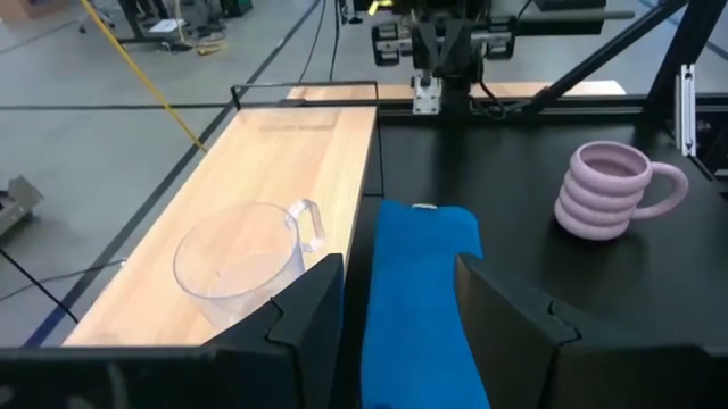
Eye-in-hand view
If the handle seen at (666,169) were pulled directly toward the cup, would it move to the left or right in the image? left
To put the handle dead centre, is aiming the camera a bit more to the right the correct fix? yes
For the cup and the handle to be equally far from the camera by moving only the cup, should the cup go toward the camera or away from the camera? away from the camera
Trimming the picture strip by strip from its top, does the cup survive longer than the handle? yes
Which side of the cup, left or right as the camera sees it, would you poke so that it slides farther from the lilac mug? right
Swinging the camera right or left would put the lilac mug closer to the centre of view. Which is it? right
